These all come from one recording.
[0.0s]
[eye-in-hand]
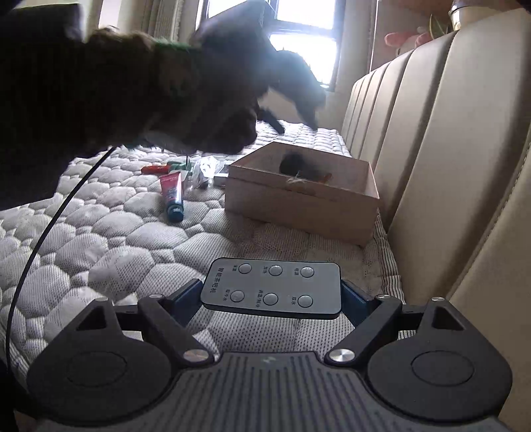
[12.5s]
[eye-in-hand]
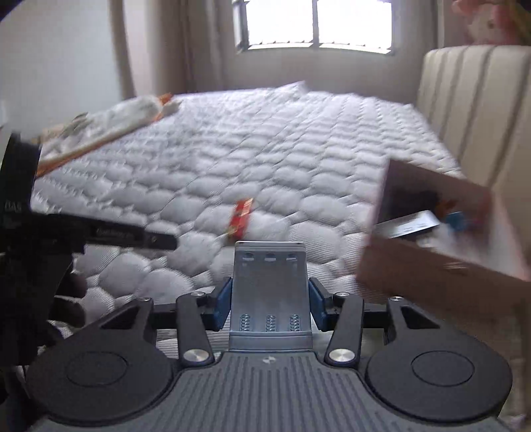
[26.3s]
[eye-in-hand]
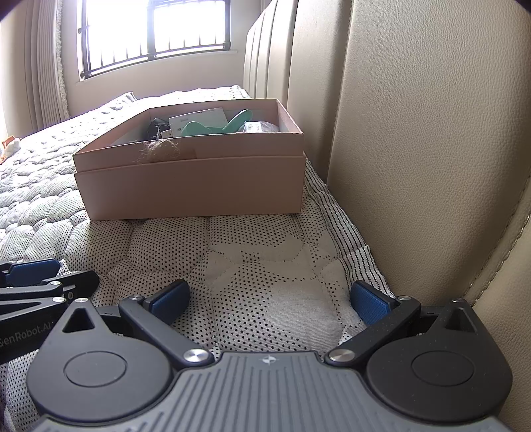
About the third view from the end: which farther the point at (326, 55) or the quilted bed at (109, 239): point at (326, 55)
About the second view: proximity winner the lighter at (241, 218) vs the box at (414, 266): box
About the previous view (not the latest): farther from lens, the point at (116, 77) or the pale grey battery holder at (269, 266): point at (116, 77)
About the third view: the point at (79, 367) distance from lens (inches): 1.5
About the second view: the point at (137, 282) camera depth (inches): 10.4
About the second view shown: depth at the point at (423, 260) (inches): 7.6
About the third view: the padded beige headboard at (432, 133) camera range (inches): 3.9
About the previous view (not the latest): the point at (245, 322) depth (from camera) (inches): 4.1
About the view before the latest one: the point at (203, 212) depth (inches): 14.4
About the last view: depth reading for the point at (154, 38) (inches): 58.1
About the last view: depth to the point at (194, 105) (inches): 12.3
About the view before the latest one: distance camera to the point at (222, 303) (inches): 4.0
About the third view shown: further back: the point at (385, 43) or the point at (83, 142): point at (83, 142)
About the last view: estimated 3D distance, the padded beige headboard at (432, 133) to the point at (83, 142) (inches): 26.3
